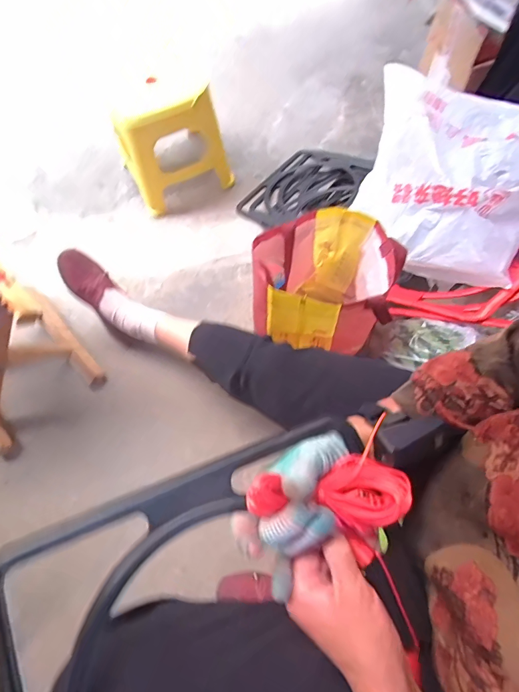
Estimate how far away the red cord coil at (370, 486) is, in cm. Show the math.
Edges: (315, 492), (412, 492)
True size ≈ 8.3 cm
Size in pixels = 412 − 315 = 97 px
Focal length ≈ 380 px
Depth = focal length × true size / size in pixels = 380 × 8.3 / 97 = 32.5 cm
